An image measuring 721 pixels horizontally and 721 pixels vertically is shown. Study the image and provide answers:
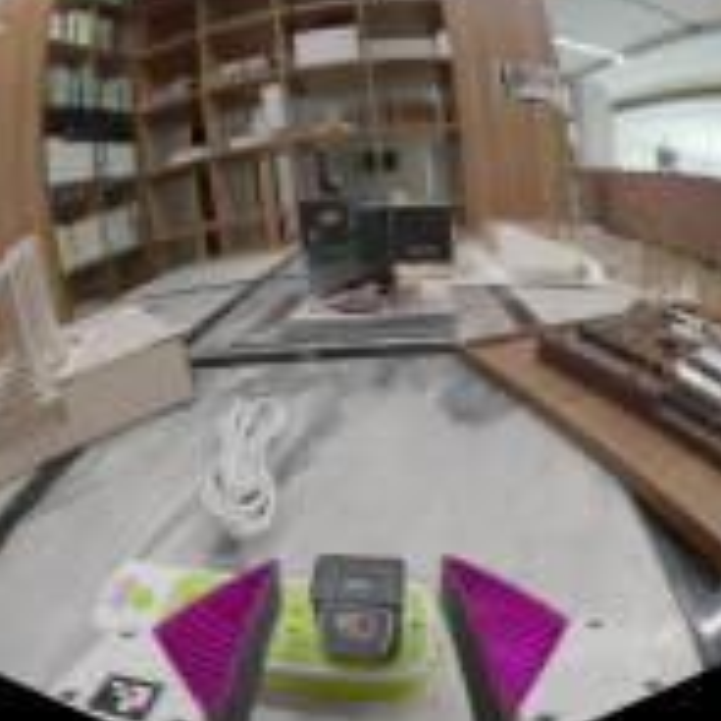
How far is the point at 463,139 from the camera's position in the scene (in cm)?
239.3

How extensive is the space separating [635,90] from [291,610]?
810.2 cm

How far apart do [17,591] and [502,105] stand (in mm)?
2992

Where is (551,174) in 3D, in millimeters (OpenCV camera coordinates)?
(1244, -1239, 2410)

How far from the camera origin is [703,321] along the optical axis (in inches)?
19.84

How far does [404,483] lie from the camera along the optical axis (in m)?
0.335

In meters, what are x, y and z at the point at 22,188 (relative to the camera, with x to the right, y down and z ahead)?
(-1.567, -0.858, 1.393)

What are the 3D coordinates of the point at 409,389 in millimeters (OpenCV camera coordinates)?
(56, 33, 484)

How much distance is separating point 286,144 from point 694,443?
2773 mm

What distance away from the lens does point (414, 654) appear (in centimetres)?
16.6

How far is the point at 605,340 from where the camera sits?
0.475m

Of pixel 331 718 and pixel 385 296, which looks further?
pixel 385 296

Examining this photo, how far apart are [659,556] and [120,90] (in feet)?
10.778

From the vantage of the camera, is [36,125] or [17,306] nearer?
[17,306]

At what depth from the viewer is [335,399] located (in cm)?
47.9

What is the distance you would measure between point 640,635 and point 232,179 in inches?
131.73

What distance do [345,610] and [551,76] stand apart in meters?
3.080

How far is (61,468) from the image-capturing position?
0.385 m

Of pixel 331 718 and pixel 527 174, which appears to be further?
pixel 527 174

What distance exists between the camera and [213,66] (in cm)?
240.0

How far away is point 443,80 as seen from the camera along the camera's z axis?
2.652m

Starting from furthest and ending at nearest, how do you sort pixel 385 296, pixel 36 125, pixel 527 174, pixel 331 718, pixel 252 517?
1. pixel 527 174
2. pixel 36 125
3. pixel 385 296
4. pixel 252 517
5. pixel 331 718

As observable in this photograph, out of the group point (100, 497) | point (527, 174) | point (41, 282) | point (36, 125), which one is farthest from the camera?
point (527, 174)
